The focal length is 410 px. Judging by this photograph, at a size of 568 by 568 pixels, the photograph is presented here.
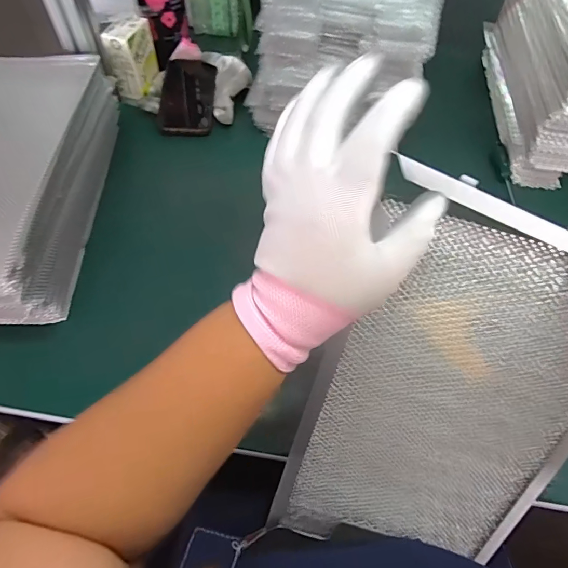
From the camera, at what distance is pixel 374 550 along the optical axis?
9.25 inches

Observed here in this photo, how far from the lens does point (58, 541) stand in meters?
0.22

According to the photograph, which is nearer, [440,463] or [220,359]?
[220,359]

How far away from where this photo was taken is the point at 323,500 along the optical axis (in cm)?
38.1

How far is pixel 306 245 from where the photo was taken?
214 mm

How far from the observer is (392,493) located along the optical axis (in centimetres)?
36.9

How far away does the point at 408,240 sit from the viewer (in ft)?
0.74

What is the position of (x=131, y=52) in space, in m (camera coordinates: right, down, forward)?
(-0.220, -0.332, 0.583)

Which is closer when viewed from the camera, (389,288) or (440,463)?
(389,288)

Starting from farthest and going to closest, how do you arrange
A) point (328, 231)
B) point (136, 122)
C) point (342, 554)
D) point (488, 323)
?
point (136, 122) > point (488, 323) > point (342, 554) > point (328, 231)

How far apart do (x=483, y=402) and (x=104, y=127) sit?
22.15 inches

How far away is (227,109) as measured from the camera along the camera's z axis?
0.64m

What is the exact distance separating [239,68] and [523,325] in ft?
1.88

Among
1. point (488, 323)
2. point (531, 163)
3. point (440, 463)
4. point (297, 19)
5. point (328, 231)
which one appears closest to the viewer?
point (328, 231)

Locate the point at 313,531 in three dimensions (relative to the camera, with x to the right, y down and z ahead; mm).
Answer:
(29, 243, 398)

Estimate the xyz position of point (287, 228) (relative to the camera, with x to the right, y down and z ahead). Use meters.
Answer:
(0.002, -0.030, 0.220)

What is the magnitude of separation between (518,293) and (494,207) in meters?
0.07

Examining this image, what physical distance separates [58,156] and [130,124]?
0.18 metres

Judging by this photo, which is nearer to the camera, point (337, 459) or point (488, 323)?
point (488, 323)

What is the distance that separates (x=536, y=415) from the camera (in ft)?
1.01

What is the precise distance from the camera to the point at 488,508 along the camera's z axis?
35.9cm

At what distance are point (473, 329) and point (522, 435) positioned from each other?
106 mm

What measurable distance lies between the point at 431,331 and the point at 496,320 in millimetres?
44
